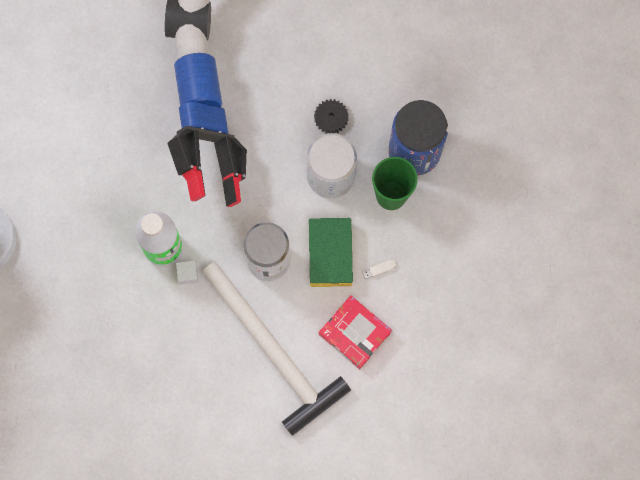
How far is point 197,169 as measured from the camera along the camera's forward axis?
7.278ft

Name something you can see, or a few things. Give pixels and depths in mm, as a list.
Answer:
- cup [394,182]: 2350 mm
- hammer [278,356]: 2273 mm

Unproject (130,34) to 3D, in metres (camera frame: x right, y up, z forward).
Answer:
(-0.295, 0.320, 2.400)

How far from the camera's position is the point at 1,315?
231.0cm

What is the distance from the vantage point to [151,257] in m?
2.267

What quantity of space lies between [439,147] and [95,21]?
0.588 meters

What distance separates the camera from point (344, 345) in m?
2.274

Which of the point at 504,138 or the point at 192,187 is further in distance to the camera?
the point at 504,138

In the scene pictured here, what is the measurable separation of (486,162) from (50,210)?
2.197 feet

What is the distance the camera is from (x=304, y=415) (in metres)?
2.255

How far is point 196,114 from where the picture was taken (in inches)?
88.65

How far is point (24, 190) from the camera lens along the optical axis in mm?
2349

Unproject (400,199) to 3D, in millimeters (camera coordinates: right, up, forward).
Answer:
(117, 59, 2240)

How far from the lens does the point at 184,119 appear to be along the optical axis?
2.252m

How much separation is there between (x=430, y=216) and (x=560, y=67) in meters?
0.314

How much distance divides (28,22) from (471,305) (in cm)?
81.6
